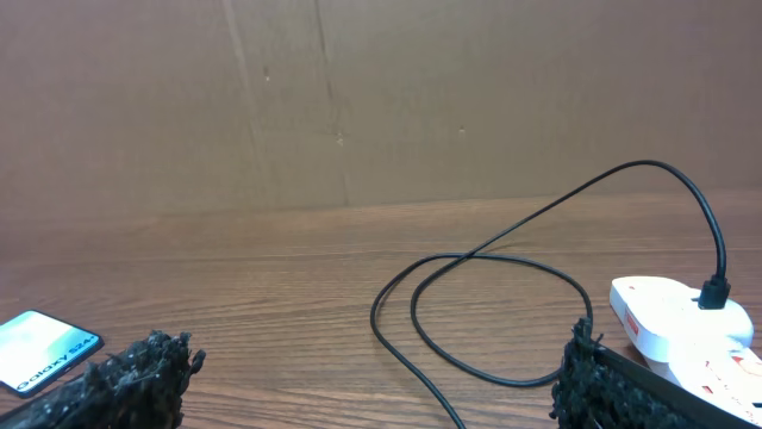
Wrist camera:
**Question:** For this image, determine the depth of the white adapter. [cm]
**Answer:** 26.4cm.

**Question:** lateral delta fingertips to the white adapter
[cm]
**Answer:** Right 21.6cm.

